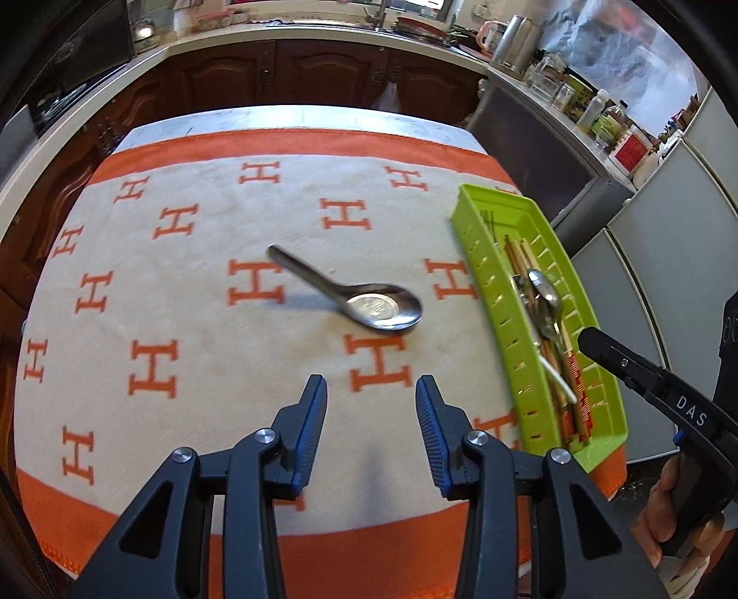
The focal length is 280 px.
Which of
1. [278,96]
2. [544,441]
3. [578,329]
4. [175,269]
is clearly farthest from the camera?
[278,96]

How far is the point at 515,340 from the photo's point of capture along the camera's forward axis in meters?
0.211

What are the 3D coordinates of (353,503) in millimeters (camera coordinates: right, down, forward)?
(-9, 126, 157)

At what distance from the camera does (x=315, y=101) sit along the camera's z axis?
2.477 ft

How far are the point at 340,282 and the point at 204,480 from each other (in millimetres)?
187

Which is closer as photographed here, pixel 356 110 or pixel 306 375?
pixel 306 375

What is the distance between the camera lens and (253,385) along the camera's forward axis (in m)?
0.180

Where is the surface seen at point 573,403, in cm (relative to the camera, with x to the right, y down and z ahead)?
(20.0, 8.8, 21.1)

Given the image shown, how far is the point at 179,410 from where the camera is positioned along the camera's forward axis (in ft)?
0.520

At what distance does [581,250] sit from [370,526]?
749 mm

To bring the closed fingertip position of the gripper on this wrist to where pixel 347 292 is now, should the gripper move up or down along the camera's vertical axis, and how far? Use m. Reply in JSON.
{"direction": "up", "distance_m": 0.051}

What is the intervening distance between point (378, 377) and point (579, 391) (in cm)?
21.3

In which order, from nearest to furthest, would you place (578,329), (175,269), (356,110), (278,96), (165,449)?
(165,449), (175,269), (578,329), (356,110), (278,96)

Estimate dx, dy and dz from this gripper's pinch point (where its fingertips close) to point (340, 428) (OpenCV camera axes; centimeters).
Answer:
(-1.8, 4.3, 4.9)

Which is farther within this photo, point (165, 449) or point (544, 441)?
point (544, 441)

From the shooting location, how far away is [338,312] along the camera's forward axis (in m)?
0.219

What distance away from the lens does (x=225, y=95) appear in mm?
632

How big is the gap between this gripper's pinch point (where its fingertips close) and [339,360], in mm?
74

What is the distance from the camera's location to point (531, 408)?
0.188 m

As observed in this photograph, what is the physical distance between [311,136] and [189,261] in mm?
243

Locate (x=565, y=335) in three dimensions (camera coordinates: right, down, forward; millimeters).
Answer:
(216, 25, 254)

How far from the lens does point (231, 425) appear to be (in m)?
0.164

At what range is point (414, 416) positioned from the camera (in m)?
0.194

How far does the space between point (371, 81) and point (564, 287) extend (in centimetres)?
90.3

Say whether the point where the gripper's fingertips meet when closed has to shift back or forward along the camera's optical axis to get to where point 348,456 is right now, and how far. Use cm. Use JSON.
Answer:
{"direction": "forward", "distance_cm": 4.1}

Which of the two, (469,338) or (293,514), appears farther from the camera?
(469,338)

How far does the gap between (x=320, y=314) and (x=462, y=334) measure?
120mm
